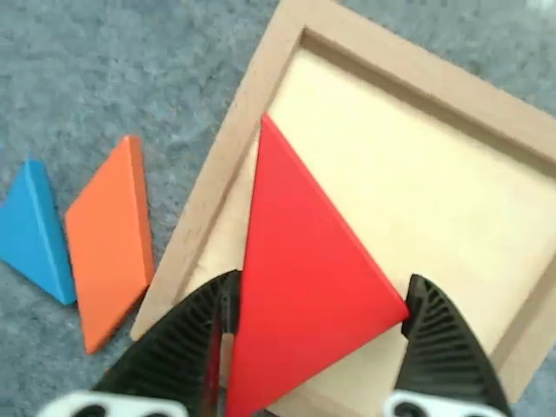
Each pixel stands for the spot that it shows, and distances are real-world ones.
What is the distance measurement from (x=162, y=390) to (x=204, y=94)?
3.44 inches

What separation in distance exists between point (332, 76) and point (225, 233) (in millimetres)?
59

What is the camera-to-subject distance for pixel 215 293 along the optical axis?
108mm

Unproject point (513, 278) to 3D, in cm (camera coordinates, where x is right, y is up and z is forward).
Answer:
(7.1, -2.2, 12.3)

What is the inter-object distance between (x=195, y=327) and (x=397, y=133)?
80 mm

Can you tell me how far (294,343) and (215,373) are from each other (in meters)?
0.024

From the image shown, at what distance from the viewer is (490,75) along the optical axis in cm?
11.9

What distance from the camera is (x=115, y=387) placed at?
7.7cm

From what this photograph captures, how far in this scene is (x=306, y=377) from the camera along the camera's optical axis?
10.7cm

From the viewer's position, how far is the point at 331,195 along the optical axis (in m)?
0.124

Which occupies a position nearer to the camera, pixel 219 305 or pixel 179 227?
pixel 219 305

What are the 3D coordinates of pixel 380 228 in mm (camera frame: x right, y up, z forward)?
(30, -6, 124)

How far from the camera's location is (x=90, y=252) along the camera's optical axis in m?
0.126

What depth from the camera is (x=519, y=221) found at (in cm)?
12.0

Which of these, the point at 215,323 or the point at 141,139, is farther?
the point at 141,139

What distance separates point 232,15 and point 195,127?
0.037 meters

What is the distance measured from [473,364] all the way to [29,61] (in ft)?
0.514

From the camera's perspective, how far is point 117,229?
12.5 centimetres

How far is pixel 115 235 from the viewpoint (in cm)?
12.5

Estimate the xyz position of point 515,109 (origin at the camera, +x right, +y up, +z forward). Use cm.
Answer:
(6.6, 2.8, 11.3)
